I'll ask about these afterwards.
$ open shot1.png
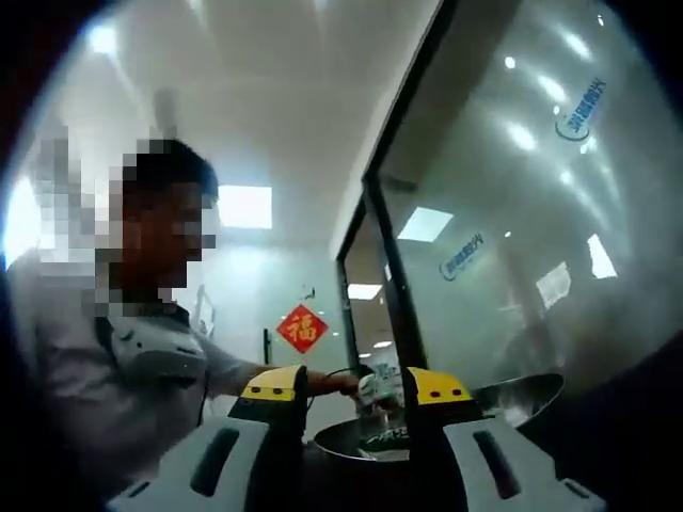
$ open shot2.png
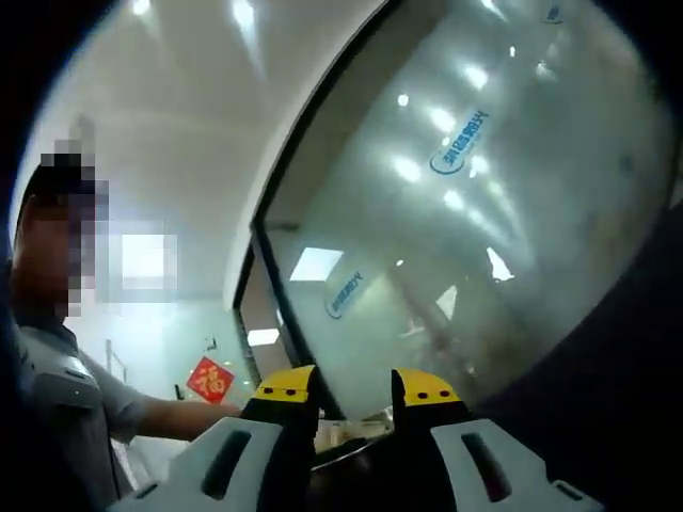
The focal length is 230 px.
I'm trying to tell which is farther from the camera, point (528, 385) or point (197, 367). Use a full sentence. Given point (528, 385) and point (197, 367), the farther one from the lens is point (197, 367).
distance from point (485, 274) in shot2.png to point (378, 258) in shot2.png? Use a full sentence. The segment joining point (485, 274) in shot2.png and point (378, 258) in shot2.png has a length of 0.34 meters.
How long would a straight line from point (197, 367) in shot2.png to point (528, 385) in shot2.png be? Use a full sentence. Measured in 3D, the distance from point (197, 367) in shot2.png to point (528, 385) in shot2.png is 2.08 meters.
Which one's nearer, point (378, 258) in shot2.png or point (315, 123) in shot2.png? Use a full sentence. Of point (315, 123) in shot2.png and point (378, 258) in shot2.png, the one nearer the lens is point (378, 258) in shot2.png.
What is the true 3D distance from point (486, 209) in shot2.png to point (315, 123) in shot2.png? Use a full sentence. The distance separating point (486, 209) in shot2.png and point (315, 123) in shot2.png is roughly 0.98 meters.
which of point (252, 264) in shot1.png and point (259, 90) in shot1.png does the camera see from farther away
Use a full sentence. From the camera's viewpoint, the farther of point (252, 264) in shot1.png and point (259, 90) in shot1.png is point (252, 264) in shot1.png.
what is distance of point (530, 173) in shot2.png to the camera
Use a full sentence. In camera coordinates, point (530, 173) in shot2.png has a depth of 0.37 meters.
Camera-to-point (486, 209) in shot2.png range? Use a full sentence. Point (486, 209) in shot2.png lies at roughly 0.47 meters from the camera.
